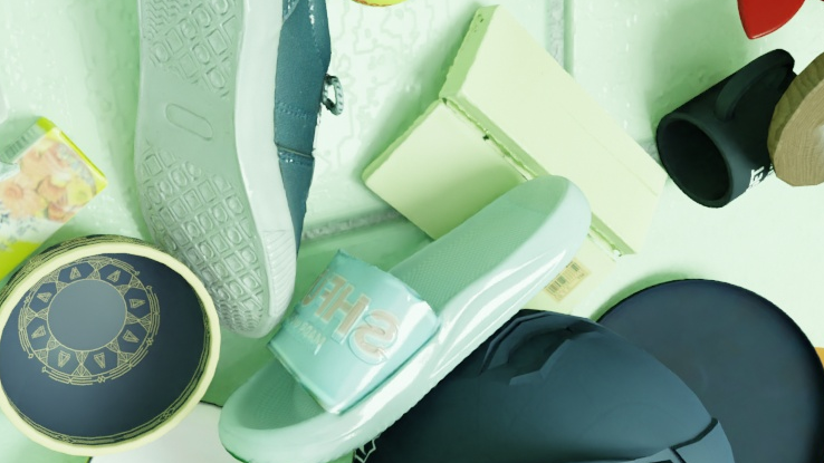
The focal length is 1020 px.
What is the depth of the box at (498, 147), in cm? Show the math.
Opposite edges: (434, 100), (641, 244)
Actual size: about 15.7 cm
Size in the image = sqrt((641 - 434)^2 + (244 - 100)^2) = 252 px
Distance = focal length * actual size / size in the image = 1020 * 15.7 / 252 = 63.5 cm
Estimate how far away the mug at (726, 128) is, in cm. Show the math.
Opposite edges: (659, 160), (795, 75)
Actual size: about 10.5 cm
Size in the image = sqrt((795 - 659)^2 + (160 - 75)^2) = 160 px
Distance = focal length * actual size / size in the image = 1020 * 10.5 / 160 = 66.9 cm
